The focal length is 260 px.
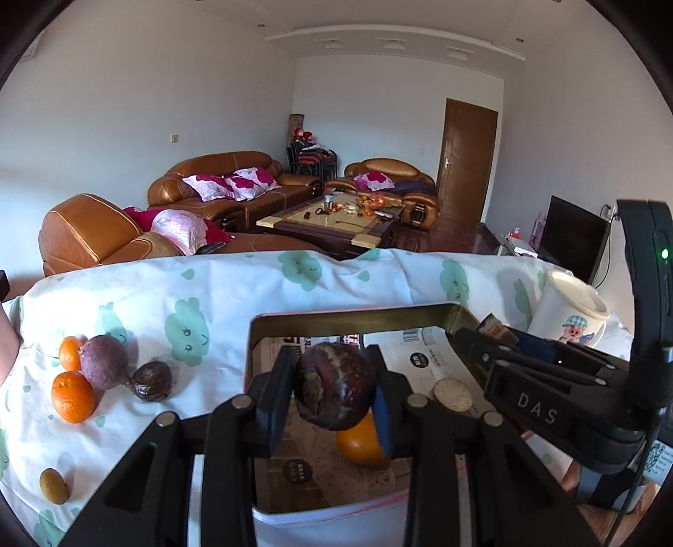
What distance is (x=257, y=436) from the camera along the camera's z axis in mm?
67

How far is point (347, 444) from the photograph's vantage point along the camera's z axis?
13.2cm

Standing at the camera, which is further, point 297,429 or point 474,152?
point 474,152

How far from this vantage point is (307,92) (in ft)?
11.649

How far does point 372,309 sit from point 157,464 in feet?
0.635

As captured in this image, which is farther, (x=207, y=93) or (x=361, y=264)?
(x=207, y=93)

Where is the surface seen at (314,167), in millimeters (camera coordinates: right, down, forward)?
(-214, -1838, 3623)

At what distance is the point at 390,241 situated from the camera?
1944 millimetres

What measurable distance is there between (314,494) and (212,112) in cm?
338.6

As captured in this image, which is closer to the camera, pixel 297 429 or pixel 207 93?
pixel 297 429

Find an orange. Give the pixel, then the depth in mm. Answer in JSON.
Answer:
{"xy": [361, 442], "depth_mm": 129}

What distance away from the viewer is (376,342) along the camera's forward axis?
0.772 ft

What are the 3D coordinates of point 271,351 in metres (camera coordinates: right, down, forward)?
(-0.048, 0.054, 0.211)

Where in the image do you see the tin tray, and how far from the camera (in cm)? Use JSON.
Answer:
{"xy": [358, 313], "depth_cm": 21.6}

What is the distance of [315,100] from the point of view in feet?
11.774

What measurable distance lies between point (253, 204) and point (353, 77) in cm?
312.7

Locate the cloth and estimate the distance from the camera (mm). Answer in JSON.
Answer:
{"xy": [236, 303], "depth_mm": 217}

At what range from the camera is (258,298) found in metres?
0.220

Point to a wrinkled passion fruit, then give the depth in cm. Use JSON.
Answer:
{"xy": [334, 385], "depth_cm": 8.7}

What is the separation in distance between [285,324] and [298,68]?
5.070 metres

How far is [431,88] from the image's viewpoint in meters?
2.963
